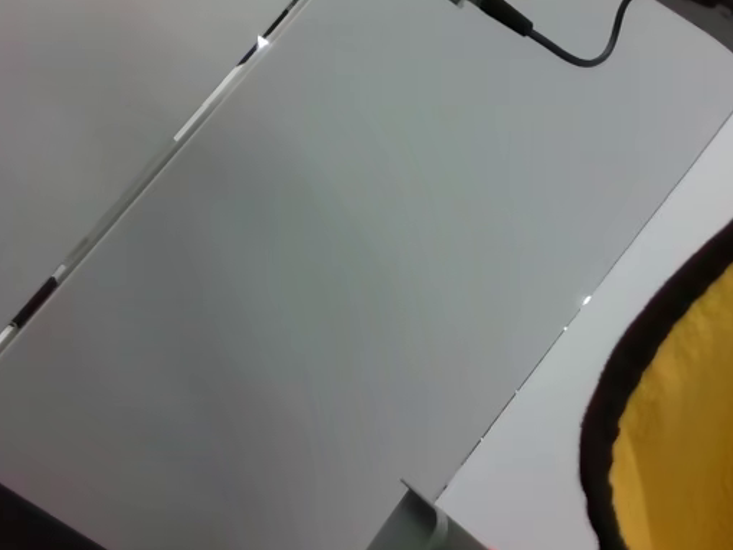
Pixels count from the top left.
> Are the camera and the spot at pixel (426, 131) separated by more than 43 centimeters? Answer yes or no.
yes
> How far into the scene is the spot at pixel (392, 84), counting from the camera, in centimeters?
72.8 centimeters
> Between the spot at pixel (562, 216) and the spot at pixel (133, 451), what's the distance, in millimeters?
436 millimeters
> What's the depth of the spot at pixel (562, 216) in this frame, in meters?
0.823 meters
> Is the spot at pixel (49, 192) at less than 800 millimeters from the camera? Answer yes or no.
yes
